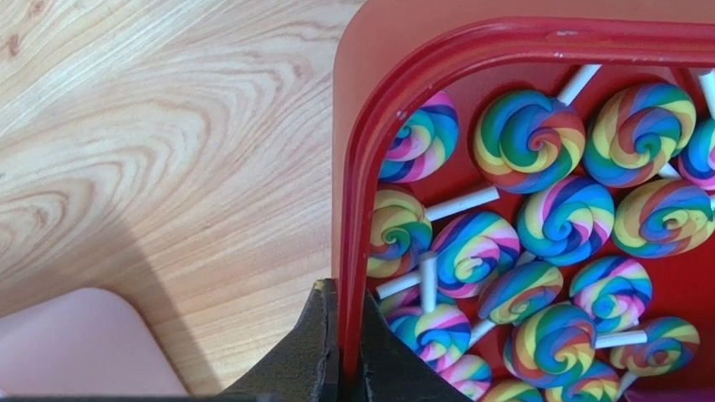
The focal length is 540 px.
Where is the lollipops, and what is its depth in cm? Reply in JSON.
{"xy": [565, 219], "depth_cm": 15.8}
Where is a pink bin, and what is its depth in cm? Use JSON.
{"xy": [47, 341], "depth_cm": 22.0}
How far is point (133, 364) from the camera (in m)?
0.25
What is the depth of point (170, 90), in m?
0.22
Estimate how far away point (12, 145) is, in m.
0.25
